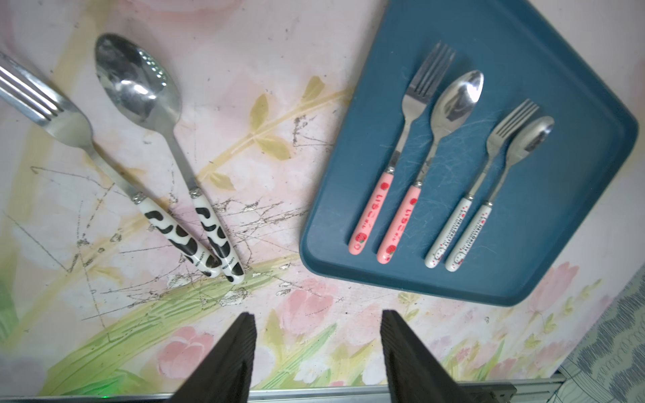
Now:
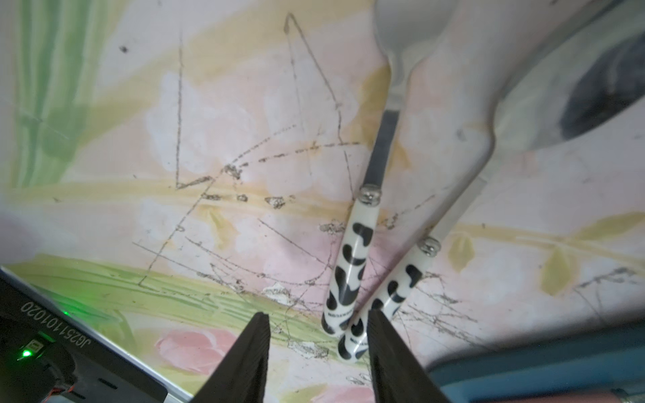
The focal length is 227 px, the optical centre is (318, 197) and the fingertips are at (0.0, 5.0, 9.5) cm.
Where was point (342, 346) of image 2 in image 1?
[229, 276]
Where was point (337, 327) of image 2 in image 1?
[208, 268]
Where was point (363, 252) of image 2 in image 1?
[164, 223]
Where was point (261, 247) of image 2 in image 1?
[138, 265]
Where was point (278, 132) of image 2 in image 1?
[79, 209]
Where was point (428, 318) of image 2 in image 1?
[259, 223]
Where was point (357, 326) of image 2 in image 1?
[217, 259]
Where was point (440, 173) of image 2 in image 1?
[161, 161]
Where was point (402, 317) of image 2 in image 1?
[248, 235]
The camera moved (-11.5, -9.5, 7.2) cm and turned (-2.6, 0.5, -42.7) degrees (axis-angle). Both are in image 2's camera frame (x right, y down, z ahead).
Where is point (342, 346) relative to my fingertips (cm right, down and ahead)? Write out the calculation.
Match in image 1: (229, 276)
Lens distortion: small
Without the rotation = (229, 276) rotated by (2.6, -0.5, 42.7) degrees = (201, 185)
Disparity in y = 185 - 346 = -161 px
Pixels from centre = 185 - 197 = -12 px
Depth = (focal length * move down - pixels from centre * move ahead) / disparity = (227 * (-9.5) - (-12) * 7.2) / (-161) = (-2156.5 - (-86.4)) / (-161) = -2070.1 / (-161) = 12.9 cm
Right of the camera ≈ 1.4 cm
Down from the camera ≈ 8.0 cm
Offset = (right, down, depth) - fingertips = (1.4, 8.0, 12.9) - (0.0, 5.0, 9.5) = (1.4, 3.0, 3.4) cm
Is that point where the fingertips would close? no
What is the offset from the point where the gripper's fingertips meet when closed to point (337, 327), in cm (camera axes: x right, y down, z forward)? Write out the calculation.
Match in image 1: (208, 268)
Lens distortion: small
Without the rotation = (208, 268) rotated by (2.6, -0.5, 42.7) degrees = (191, 164)
Disparity in y = 164 - 327 = -163 px
Pixels from centre = 164 - 197 = -33 px
Depth = (focal length * move down - pixels from centre * move ahead) / disparity = (227 * (-9.5) - (-33) * 7.2) / (-163) = (-2156.5 - (-237.6)) / (-163) = -1918.9 / (-163) = 11.8 cm
Right of the camera ≈ 1.0 cm
Down from the camera ≈ 6.4 cm
Offset = (right, down, depth) - fingertips = (1.0, 6.4, 11.8) - (0.0, 5.0, 9.5) = (1.0, 1.4, 2.3) cm
Is that point where the fingertips would close? no
